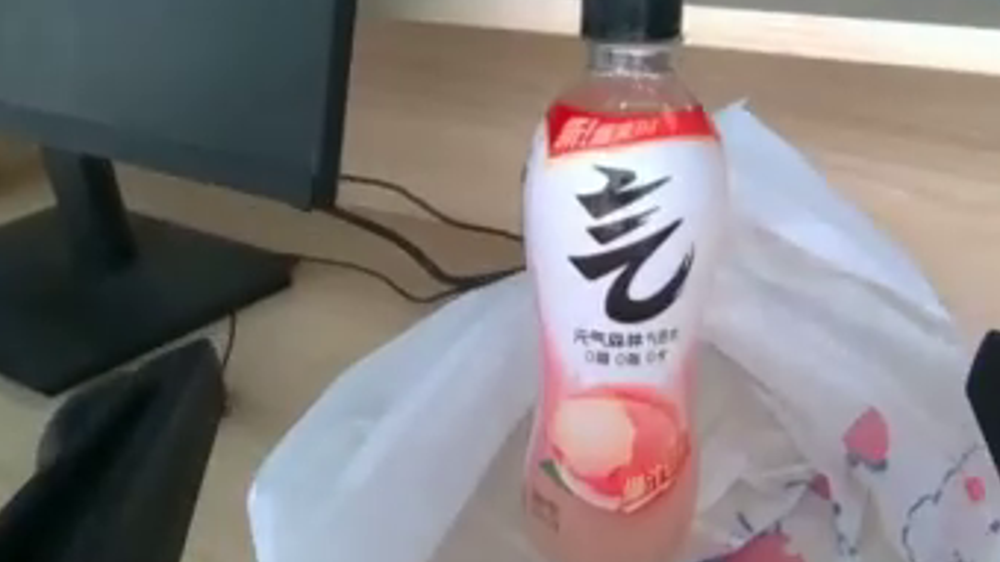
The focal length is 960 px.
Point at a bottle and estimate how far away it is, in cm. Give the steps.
Position in the image: (627, 172)
Edges: (532, 275), (706, 277)
Apparent size = √((706 - 532)² + (277 - 275)²) = 174 px
Real size ≈ 5.3 cm
Distance = focal length × real size / apparent size = 960 × 5.3 / 174 = 29.2 cm
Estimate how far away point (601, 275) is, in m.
0.284
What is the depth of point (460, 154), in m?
0.578
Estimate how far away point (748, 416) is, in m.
0.357
